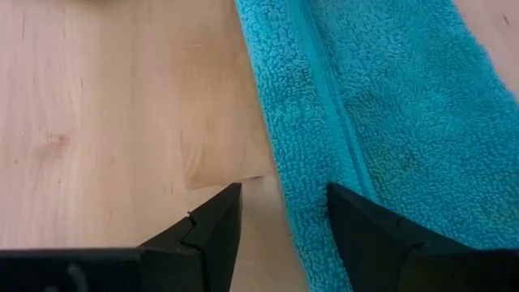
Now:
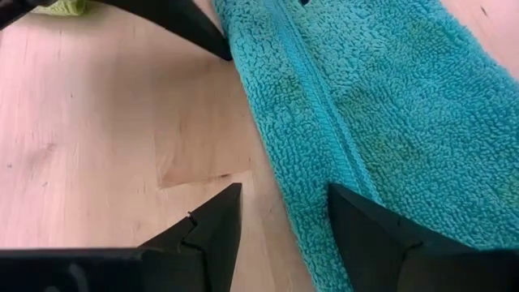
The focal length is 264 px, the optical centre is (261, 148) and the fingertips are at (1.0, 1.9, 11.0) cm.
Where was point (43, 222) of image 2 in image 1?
[59, 222]
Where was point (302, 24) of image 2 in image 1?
[320, 17]
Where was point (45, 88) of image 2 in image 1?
[50, 72]
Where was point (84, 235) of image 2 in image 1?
[107, 236]
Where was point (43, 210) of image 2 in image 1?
[58, 209]
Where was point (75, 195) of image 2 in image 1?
[93, 194]
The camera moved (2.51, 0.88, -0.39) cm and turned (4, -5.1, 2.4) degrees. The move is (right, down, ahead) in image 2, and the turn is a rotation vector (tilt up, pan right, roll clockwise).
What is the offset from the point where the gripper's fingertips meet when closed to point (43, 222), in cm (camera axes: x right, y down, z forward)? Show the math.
Same point in image 1: (59, 222)
Lens distortion: small
Corrected for the turn = (59, 222) rotated by (-4, 5.1, -2.4) degrees = (93, 245)
Disparity in x = 93 − 43 = 50 px
Pixels from centre = 93 − 261 = -168 px
Depth = (focal length × move right − pixels from centre × move ahead) / disparity = (264 × 2.51 − (-168) × (-0.39)) / 50 = (662.64 − 65.52) / 50 = 597.12 / 50 = 11.9 cm
Right of the camera ≈ -10.0 cm
Down from the camera ≈ 3.4 cm
From the fingertips = (right, down, depth) − fingertips = (-10.0, 3.4, 11.9) − (1.0, 1.9, 11.0) = (-11.0, 1.5, 0.9) cm
Would closing now pinch that exact spot? no
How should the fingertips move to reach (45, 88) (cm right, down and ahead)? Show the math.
Same point in image 1: (50, 72)
Lens distortion: small
Corrected for the turn = (50, 72) rotated by (-4, 5.1, -2.4) degrees = (87, 103)
Disparity in x = 87 − 45 = 42 px
Pixels from centre = 87 − 261 = -174 px
Depth = (focal length × move right − pixels from centre × move ahead) / disparity = (264 × 2.51 − (-174) × (-0.39)) / 42 = (662.64 − 67.86) / 42 = 594.78 / 42 = 14.2 cm
Right of the camera ≈ -11.9 cm
Down from the camera ≈ -3.3 cm
From the fingertips = (right, down, depth) − fingertips = (-11.9, -3.3, 14.2) − (1.0, 1.9, 11.0) = (-12.9, -5.2, 3.2) cm
Would closing now pinch that exact spot? no
